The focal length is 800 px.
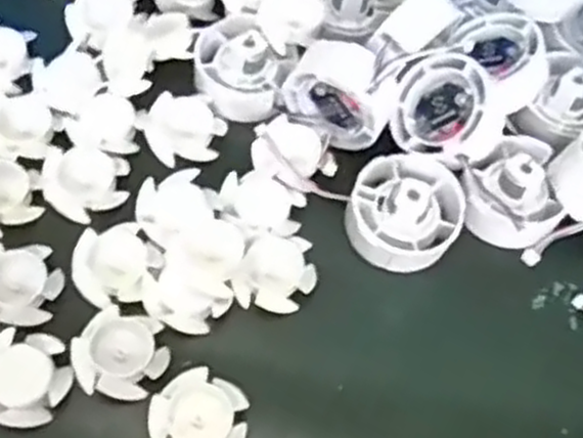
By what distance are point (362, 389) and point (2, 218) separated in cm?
18.6

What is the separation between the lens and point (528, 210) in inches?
15.83

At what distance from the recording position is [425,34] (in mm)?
407

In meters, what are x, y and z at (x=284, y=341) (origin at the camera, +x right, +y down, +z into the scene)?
(-0.003, 0.057, 0.371)

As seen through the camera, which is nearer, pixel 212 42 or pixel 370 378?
pixel 370 378

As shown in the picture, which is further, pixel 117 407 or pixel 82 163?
pixel 82 163

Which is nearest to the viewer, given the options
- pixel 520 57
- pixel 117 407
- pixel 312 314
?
pixel 117 407

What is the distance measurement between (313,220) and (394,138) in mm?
60

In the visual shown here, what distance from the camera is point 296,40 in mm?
422

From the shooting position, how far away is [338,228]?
1.321 feet

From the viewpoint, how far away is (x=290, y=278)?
375mm

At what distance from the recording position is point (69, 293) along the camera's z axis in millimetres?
364

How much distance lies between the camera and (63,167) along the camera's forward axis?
38.5 cm

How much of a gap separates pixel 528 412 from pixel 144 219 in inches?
7.90

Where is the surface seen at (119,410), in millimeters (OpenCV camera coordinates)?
(-75, 84, 344)

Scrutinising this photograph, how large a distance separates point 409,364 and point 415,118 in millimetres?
127

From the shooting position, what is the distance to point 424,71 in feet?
1.343

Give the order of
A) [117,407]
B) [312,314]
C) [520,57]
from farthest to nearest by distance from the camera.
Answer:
[520,57]
[312,314]
[117,407]

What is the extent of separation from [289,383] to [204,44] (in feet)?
0.607

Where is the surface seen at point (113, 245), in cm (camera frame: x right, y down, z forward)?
(-8.5, 1.2, 37.6)

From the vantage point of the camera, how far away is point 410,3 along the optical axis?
1.329 feet

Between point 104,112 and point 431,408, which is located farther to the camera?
point 104,112

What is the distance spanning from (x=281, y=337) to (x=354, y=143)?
11.1 cm
